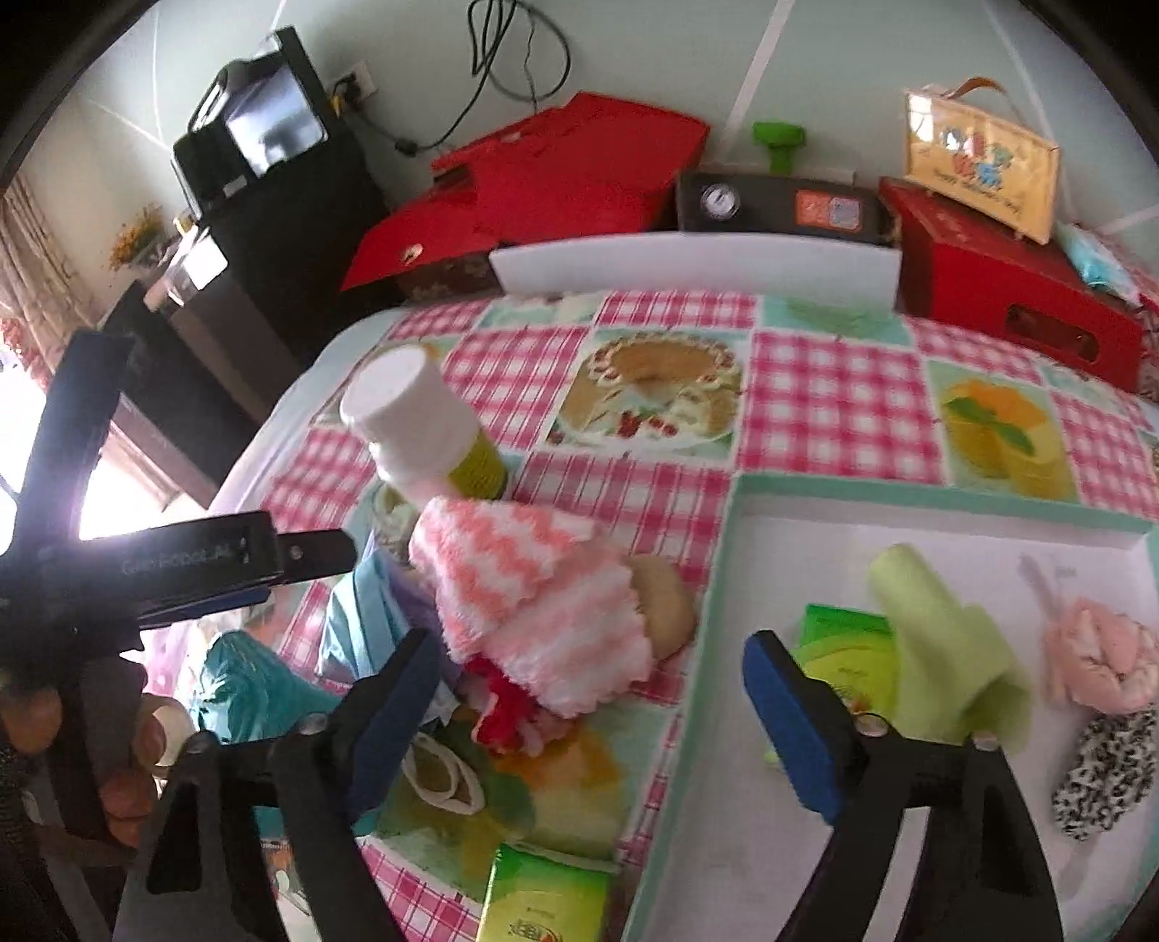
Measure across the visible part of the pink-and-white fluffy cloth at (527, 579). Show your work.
True size ≈ 8.9 cm
Edge pixels: (495, 501), (582, 713)
Size in pixels = √((582 − 495)² + (713 − 501)²) = 229 px
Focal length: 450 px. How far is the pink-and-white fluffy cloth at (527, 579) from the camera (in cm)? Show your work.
Distance = focal length × true size ÷ size in pixels = 450 × 8.9 ÷ 229 = 17.5 cm
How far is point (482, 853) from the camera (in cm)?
14.7
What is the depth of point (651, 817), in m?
0.143
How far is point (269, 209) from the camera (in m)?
0.413
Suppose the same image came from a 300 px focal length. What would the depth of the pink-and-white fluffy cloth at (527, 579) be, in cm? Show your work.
Distance = focal length × true size ÷ size in pixels = 300 × 8.9 ÷ 229 = 11.7 cm
